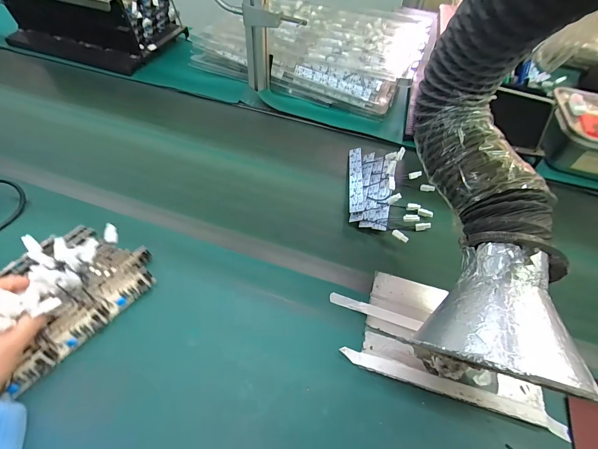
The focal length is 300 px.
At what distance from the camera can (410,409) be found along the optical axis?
13.65 inches

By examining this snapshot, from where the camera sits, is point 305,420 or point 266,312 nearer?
point 305,420

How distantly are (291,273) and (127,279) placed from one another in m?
0.223

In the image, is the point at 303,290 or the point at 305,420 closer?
the point at 305,420

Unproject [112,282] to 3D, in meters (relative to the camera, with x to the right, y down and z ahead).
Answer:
(-0.246, 0.076, 0.393)

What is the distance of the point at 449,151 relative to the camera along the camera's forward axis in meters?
0.344

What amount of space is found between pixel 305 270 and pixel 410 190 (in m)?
0.296

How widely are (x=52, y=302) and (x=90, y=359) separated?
88 mm

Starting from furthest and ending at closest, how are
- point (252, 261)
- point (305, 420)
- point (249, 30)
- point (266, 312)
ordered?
1. point (249, 30)
2. point (252, 261)
3. point (266, 312)
4. point (305, 420)

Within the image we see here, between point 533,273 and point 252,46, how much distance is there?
67.6 cm

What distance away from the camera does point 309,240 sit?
0.490m

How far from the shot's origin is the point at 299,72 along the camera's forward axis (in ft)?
2.449

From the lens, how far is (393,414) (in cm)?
34.3

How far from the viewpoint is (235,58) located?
2.600 ft

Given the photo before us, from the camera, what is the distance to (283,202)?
0.531m

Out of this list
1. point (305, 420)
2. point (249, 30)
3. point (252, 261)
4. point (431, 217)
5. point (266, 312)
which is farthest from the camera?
point (249, 30)

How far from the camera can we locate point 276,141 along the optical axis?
0.669 metres

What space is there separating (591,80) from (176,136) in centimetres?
127.5

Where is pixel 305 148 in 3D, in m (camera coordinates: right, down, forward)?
(0.014, -0.168, 0.655)

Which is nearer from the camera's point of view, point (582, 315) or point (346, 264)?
point (346, 264)

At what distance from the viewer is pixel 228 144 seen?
2.152 ft

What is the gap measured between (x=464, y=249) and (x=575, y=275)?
0.410 metres

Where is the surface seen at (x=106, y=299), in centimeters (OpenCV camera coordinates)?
(-24.3, 9.5, 37.7)
